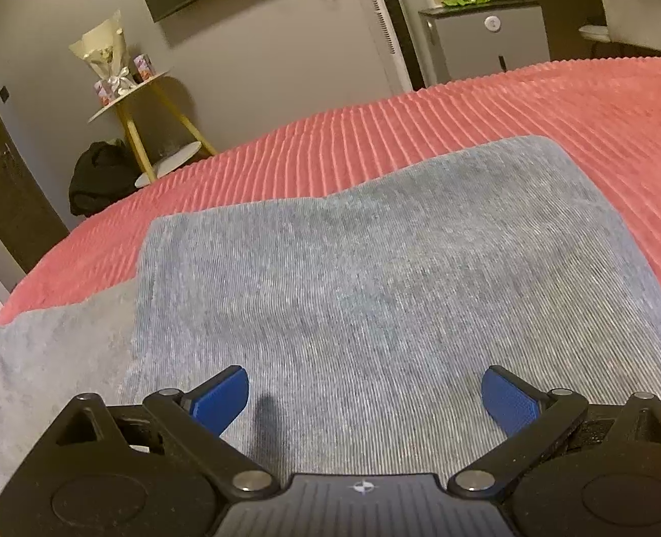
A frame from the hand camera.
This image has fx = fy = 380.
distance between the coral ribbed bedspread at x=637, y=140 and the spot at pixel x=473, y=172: 6.9 inches
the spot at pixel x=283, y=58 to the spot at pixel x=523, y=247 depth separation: 58.1 inches
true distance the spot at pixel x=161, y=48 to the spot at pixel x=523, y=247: 81.4 inches
